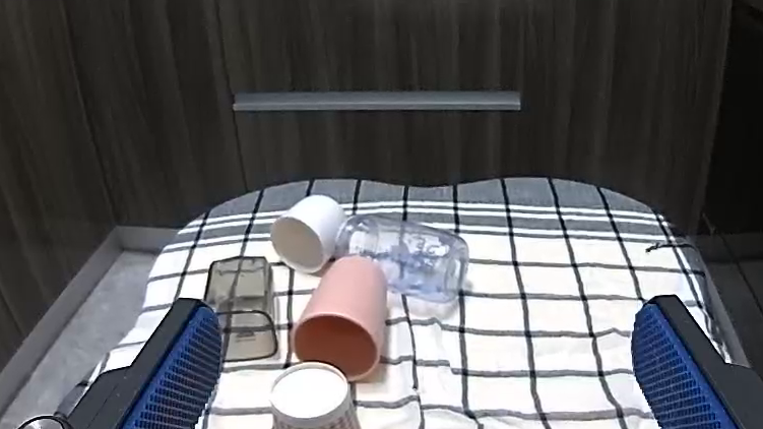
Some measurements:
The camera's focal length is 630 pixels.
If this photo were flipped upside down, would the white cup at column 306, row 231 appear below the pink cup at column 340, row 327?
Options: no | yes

yes

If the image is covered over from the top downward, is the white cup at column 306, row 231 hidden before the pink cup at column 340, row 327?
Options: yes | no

yes

